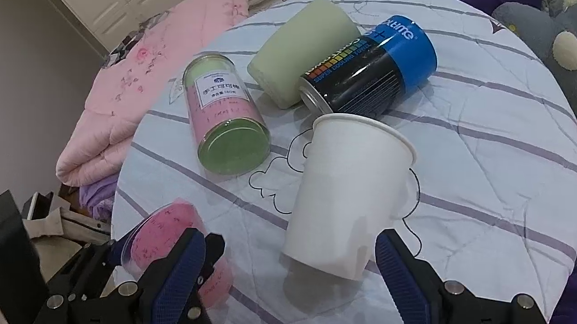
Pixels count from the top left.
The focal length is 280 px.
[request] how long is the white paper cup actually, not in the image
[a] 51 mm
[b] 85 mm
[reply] [b] 85 mm
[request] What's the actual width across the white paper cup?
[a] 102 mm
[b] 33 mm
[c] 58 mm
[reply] [c] 58 mm
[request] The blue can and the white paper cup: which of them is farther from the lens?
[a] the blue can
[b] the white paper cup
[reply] [a] the blue can
